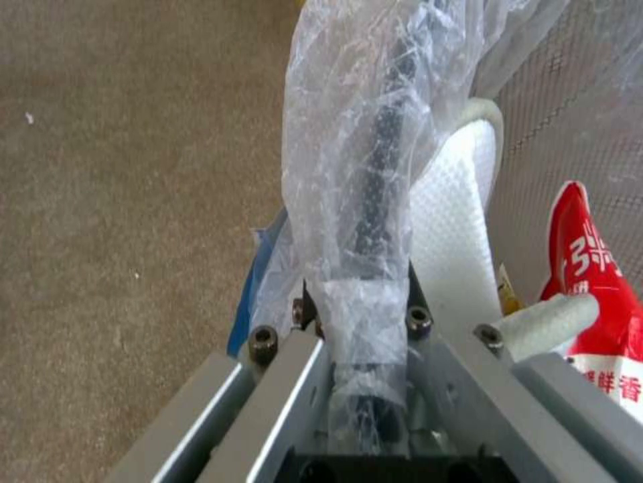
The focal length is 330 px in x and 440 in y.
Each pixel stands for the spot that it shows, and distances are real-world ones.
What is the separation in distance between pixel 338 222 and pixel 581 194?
0.571 feet

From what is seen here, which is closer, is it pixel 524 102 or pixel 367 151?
pixel 367 151

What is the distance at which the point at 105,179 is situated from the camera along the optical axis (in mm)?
433

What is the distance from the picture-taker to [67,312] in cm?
36.0

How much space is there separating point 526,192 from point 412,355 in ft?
0.58

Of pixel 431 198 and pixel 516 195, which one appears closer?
pixel 431 198

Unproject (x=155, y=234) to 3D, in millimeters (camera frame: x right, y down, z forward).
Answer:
(-211, -6, 416)

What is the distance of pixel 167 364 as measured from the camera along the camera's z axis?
0.36 meters

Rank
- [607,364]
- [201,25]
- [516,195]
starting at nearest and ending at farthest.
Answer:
1. [607,364]
2. [516,195]
3. [201,25]

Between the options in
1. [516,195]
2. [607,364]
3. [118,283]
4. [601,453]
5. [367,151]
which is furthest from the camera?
[118,283]

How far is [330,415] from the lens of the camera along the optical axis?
92 millimetres

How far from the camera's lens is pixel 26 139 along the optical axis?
1.423 feet

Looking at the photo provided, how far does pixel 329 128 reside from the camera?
0.310 ft

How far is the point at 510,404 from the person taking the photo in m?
0.07

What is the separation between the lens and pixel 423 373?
9.1cm

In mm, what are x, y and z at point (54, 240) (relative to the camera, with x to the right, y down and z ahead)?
(-318, 0, 388)

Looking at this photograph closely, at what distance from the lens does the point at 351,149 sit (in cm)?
9.0

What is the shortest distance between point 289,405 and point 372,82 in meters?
0.07

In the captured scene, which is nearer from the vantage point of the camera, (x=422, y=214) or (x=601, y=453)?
(x=601, y=453)

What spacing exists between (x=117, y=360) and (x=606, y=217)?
0.43m

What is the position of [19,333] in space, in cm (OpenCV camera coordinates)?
(-31.8, 7.3, 34.3)

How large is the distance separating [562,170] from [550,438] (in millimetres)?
187
